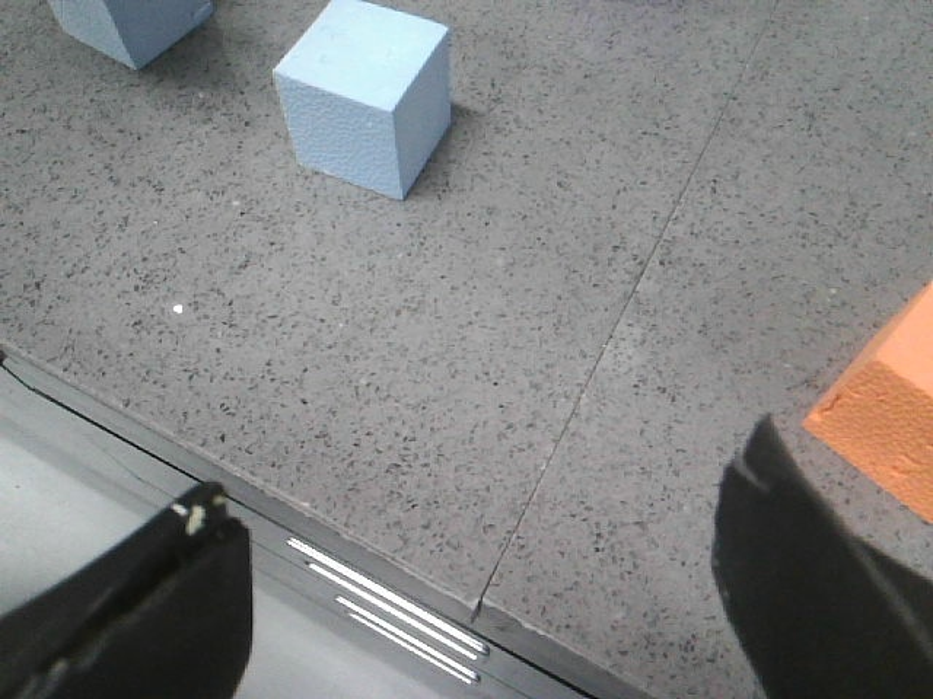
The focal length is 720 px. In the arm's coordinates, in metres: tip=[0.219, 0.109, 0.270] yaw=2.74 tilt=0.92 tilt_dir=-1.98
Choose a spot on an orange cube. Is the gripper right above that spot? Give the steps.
Orange cube: pixel (872, 415)
Spot straight below the gripper: (482, 667)
Offset right in the picture ≈ 0.145 m
Offset up in the picture ≈ 0.078 m
Picture right, in the arm's axes = (cos(yaw), sin(yaw)) = (cos(2.74), sin(2.74)) = (-0.920, 0.391)
Picture up, in the arm's axes = (-sin(yaw), cos(yaw)) = (-0.391, -0.920)
Move = offset right × picture right + offset up × picture up = 0.145 × (-0.920, 0.391) + 0.078 × (-0.391, -0.920) = (-0.164, -0.015) m
New position = tip + move = (0.219, 0.109) + (-0.164, -0.015) = (0.055, 0.094) m
Distance to move = √((-0.164)² + (-0.015)²) = 0.165 m
Lined up (within 0.02 m)? 0.165 ≥ 0.02, so no
